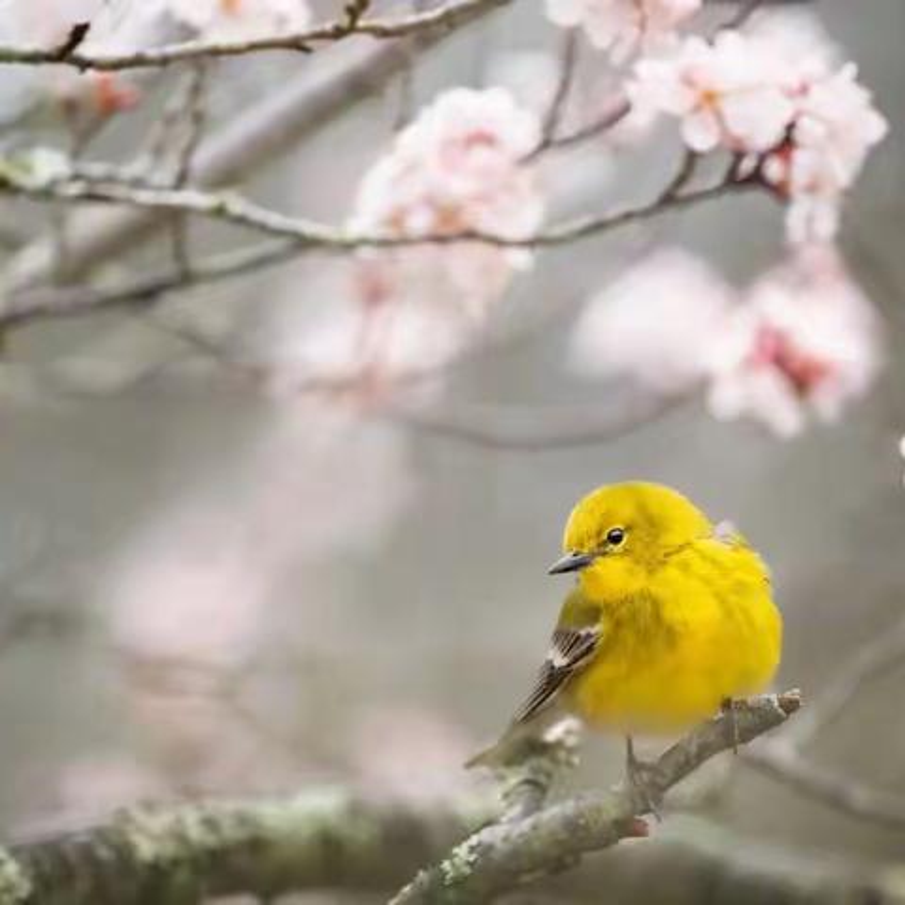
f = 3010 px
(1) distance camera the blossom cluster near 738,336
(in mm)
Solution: I'd say 885mm.
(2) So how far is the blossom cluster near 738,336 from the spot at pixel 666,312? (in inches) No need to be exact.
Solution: Straight line: 13in.
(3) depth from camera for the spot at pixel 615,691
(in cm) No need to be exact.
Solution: Around 62cm.
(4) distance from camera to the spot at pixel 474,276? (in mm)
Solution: Estimated at 887mm.
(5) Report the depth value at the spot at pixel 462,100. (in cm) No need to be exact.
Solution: About 83cm.
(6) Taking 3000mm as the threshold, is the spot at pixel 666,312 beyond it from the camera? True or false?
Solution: false
